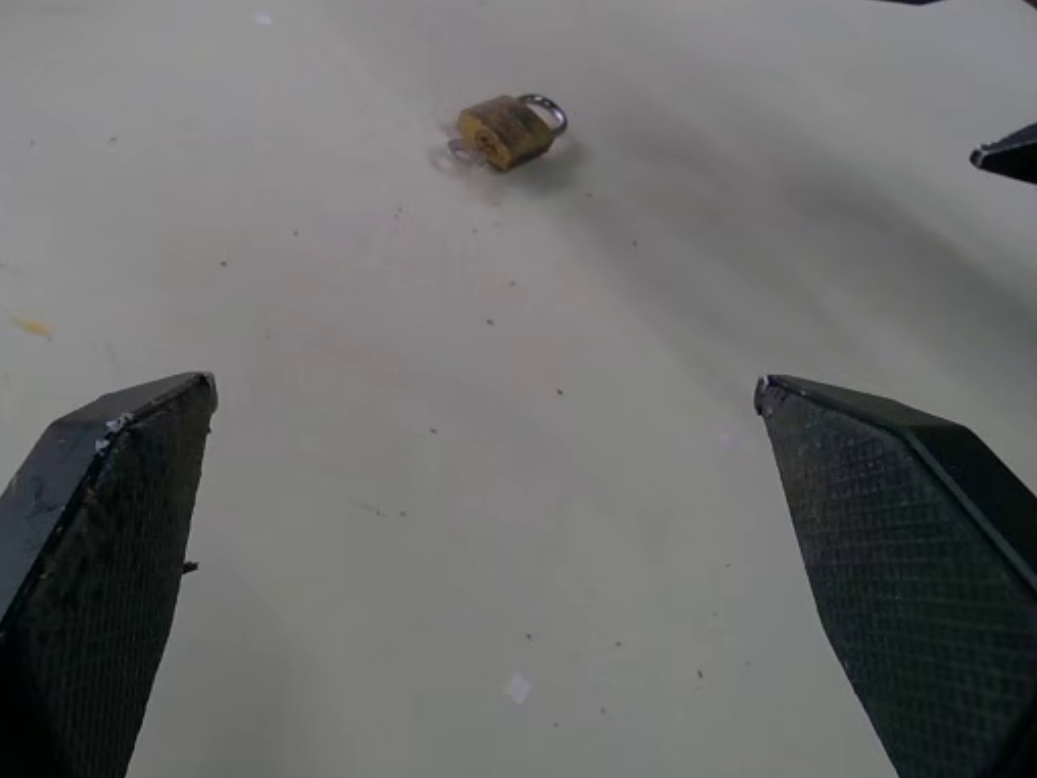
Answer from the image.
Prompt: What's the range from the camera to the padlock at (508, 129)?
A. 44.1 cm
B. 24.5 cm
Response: B

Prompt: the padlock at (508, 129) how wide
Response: 2.3 cm

